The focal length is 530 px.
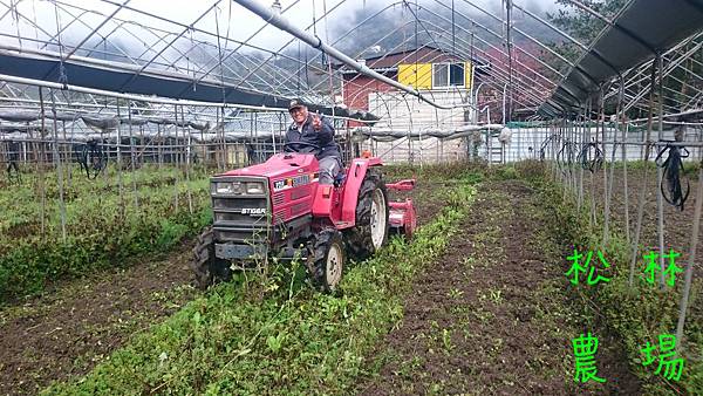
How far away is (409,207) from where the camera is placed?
7652 mm

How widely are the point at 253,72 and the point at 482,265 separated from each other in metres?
8.39

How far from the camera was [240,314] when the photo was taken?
177 inches

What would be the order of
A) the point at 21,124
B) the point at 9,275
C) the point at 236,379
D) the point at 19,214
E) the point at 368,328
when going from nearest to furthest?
the point at 236,379, the point at 368,328, the point at 9,275, the point at 19,214, the point at 21,124

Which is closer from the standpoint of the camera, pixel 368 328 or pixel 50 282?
pixel 368 328

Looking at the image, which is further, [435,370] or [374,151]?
[374,151]

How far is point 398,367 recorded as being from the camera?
379cm

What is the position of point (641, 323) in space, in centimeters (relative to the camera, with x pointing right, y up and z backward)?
(205, -89, -373)

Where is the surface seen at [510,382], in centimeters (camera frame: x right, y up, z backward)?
(108, -125, -360)

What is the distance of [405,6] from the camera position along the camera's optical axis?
1323cm

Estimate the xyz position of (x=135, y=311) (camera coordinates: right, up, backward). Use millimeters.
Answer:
(-2132, -1115, -5219)

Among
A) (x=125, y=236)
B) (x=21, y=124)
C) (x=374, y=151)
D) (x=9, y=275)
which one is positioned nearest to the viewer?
(x=9, y=275)

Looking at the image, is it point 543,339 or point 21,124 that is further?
point 21,124

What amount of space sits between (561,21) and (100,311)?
30.2 metres

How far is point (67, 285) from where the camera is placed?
20.3 ft

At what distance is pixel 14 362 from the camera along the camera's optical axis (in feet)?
13.6

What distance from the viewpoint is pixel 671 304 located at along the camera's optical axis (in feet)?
12.6

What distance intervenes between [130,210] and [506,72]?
11460 millimetres

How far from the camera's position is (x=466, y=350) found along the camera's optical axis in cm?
406

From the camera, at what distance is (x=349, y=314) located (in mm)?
4645

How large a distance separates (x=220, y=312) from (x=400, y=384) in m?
1.88

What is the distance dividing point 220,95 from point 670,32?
11.9 meters

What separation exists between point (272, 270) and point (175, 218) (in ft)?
12.8
